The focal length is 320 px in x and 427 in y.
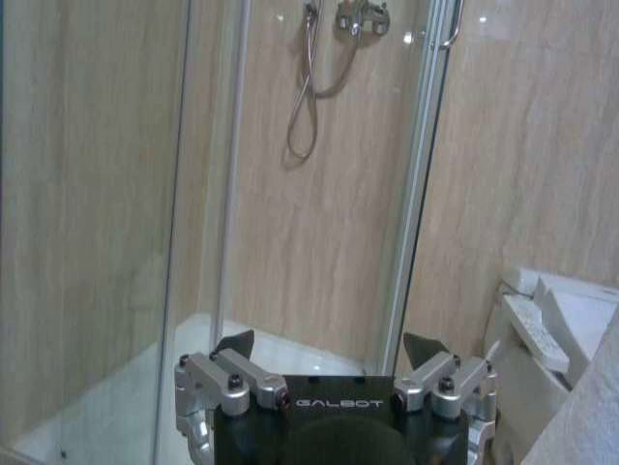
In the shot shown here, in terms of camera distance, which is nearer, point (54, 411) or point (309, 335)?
point (54, 411)

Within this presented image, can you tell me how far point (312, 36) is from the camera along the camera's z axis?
4.228 ft

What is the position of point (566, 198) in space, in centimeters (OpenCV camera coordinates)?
(96.1, -10.7, 121.1)

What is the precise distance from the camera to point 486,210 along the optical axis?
125.3 centimetres

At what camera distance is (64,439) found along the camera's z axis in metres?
0.75

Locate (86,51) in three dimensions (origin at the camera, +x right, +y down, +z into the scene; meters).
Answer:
(-0.519, -0.312, 0.715)

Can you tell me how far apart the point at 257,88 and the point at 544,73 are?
1112mm

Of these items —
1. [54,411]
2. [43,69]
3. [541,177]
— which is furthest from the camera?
[541,177]

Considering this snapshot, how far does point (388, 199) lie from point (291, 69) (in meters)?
0.57

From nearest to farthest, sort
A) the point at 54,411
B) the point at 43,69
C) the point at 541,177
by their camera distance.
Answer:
the point at 43,69
the point at 54,411
the point at 541,177

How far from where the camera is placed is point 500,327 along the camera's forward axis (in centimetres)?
110.5

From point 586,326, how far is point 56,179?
1.35m

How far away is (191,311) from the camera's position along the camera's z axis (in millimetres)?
1375

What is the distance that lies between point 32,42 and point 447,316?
1.39m

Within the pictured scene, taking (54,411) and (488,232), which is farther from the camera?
(488,232)

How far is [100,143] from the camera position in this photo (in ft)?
2.60

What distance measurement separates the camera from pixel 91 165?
77.8 centimetres

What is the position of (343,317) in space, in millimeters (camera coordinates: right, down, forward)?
(122, 260, 1348)

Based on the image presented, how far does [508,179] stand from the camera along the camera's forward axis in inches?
48.61

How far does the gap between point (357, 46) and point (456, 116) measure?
447mm

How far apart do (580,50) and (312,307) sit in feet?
4.09

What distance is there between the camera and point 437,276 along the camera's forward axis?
1.29m

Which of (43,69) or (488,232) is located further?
(488,232)
